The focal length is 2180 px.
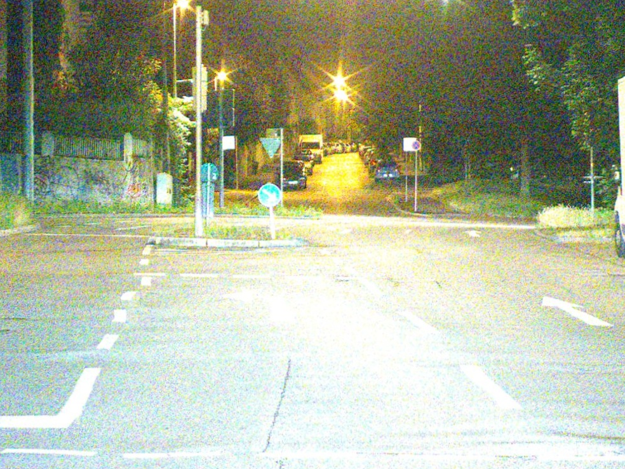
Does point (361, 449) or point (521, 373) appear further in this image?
point (521, 373)

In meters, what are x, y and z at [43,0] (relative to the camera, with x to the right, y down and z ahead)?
(-8.51, -7.37, 68.96)

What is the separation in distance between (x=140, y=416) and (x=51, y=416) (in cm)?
55

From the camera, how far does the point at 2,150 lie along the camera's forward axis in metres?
68.0

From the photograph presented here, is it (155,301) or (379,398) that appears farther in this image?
(155,301)

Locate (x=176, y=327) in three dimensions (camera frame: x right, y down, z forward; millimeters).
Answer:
(-1261, 859, 20287)

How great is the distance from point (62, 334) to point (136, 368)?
3084 millimetres

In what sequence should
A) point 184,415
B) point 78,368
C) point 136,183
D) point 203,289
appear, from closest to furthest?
point 184,415, point 78,368, point 203,289, point 136,183

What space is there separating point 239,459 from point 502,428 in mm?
1944

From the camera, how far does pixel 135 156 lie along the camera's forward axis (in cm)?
7271

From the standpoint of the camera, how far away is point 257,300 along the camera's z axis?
24053mm

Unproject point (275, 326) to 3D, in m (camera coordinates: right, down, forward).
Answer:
(-0.35, 0.86, 20.39)

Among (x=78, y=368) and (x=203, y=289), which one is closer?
(x=78, y=368)

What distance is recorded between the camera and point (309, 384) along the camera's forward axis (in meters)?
15.4

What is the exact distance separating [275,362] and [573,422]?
4.23 meters

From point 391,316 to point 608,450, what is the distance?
10368mm

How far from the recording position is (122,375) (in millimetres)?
15737

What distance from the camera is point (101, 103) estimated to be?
72.5 meters

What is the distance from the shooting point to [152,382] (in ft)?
50.6

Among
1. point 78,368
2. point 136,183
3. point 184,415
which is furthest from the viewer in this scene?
point 136,183

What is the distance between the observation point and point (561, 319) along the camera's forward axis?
73.2 feet

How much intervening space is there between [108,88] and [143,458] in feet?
216

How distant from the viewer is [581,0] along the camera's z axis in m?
44.9
